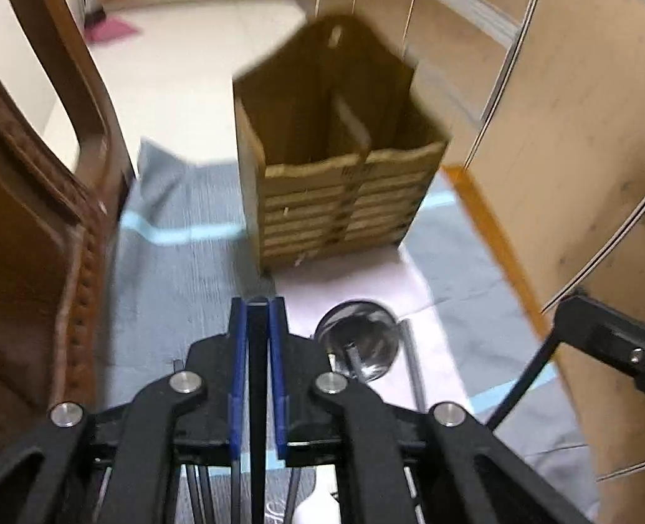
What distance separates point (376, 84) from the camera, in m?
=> 0.262
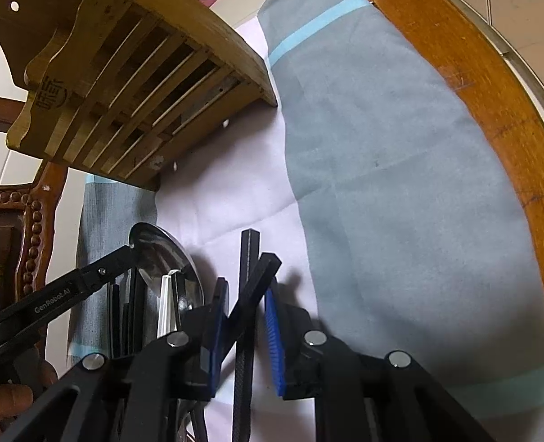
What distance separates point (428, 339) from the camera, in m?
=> 0.081
